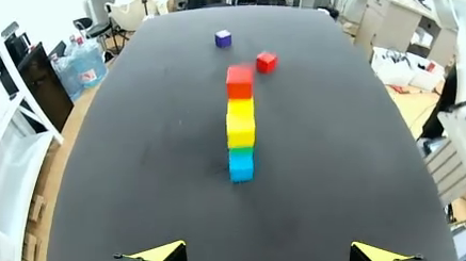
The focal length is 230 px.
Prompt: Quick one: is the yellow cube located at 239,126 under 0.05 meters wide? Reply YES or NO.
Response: YES

